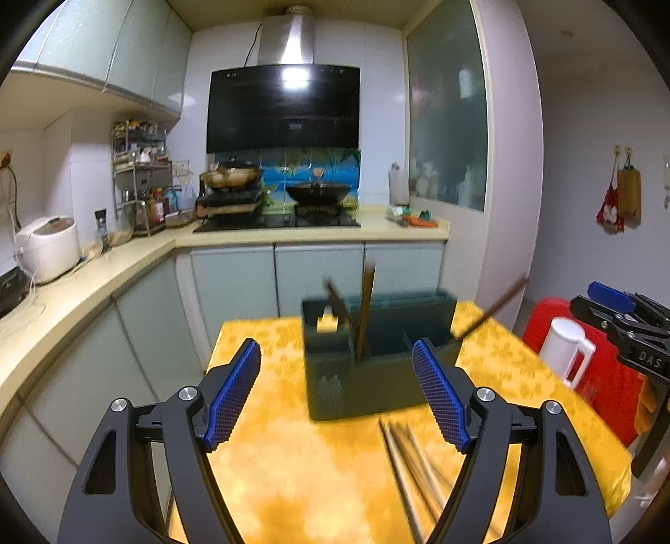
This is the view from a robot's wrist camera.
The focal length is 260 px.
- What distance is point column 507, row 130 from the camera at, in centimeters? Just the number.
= 66.8
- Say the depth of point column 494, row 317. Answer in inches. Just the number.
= 37.5
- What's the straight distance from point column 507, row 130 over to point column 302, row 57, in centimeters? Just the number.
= 114.8
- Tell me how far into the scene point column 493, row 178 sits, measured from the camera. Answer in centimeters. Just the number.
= 73.1
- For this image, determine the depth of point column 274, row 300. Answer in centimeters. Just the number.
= 108.7
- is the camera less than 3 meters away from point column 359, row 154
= Yes
